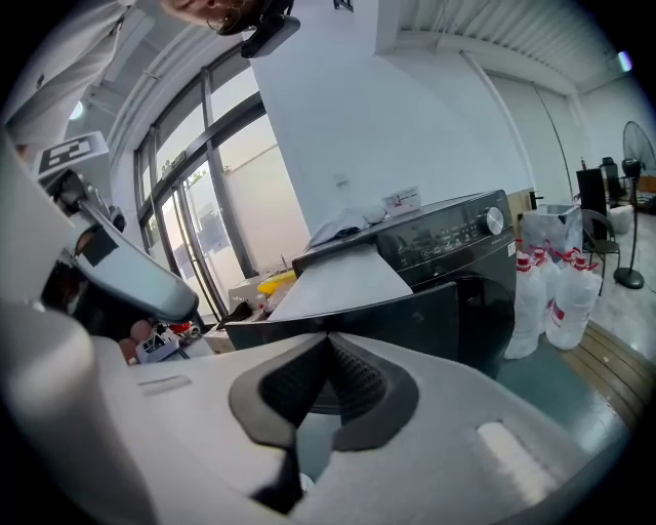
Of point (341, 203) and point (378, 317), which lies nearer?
point (378, 317)

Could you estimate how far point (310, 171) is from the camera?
109.3 centimetres

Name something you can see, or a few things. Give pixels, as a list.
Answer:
- knob (494, 220)

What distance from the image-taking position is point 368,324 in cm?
11.1

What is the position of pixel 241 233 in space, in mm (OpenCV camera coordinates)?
(-994, -307, 1670)

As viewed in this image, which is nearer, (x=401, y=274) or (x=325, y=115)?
(x=401, y=274)

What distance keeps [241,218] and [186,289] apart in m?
1.857

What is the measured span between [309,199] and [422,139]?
100.1 cm

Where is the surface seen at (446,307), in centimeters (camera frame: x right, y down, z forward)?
(8.9, 3.5, 9.6)

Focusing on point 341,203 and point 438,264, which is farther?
point 341,203

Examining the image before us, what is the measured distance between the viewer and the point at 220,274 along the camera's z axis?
5.956 ft

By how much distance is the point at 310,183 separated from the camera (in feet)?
3.647

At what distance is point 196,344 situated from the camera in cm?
180.7

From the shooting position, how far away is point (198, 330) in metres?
2.012

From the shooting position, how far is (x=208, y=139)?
53.80 inches

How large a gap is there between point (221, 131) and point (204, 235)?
4.360 ft

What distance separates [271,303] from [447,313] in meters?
0.983

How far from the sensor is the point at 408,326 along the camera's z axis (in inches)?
4.08
